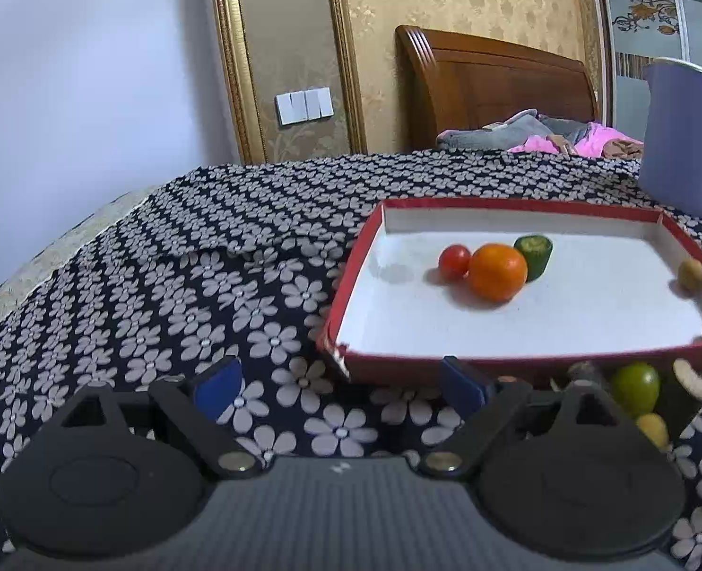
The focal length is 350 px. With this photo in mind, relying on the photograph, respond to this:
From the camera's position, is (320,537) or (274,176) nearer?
(320,537)

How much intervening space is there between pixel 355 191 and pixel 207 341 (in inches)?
12.09

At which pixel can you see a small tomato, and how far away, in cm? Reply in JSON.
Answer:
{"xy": [455, 262], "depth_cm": 25.9}

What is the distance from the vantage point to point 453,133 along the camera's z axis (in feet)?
3.586

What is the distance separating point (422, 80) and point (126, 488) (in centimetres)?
128.1

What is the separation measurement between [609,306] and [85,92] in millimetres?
1109

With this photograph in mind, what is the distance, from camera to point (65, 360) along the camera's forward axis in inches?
8.82

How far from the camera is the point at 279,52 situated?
0.818m

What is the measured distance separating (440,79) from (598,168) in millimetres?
780

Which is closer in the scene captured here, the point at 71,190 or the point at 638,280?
the point at 638,280

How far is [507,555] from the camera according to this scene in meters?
0.038

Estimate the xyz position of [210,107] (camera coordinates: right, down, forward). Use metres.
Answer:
(-0.399, -0.506, 0.858)

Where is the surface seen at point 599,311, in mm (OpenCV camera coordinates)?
(185, 21, 214)

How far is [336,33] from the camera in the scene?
2.867 ft

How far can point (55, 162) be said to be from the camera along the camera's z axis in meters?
0.640

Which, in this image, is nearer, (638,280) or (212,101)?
(638,280)

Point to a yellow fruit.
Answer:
(652, 428)

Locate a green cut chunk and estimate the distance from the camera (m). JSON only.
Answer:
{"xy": [534, 255], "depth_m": 0.241}

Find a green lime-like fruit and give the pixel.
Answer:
(636, 387)

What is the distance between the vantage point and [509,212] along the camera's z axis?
1.004ft

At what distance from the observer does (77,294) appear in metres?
0.324
